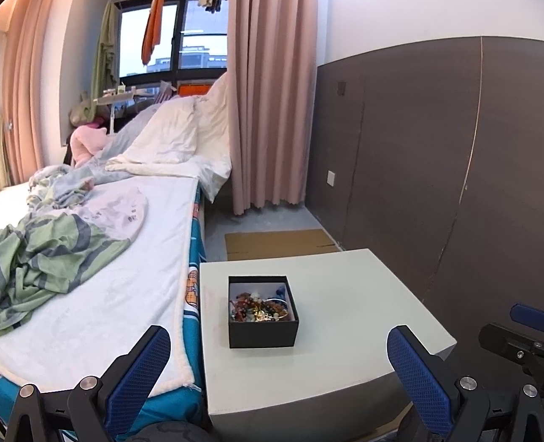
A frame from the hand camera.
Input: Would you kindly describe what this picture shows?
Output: It shows a room with a bed on the left, a pale table holding an open black box of small items, a pinkish curtain by a window, a dark wall on the right, and parts of a robot gripper along the bottom.
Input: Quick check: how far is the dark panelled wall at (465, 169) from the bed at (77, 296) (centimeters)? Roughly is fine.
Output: 113
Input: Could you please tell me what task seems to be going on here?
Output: A robot seems to be about to handle something on the table in front of it, though the exact task isn't clear.
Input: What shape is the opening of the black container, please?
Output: Roughly rectangular
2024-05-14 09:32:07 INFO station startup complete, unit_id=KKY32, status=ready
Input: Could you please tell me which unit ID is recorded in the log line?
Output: KKY32
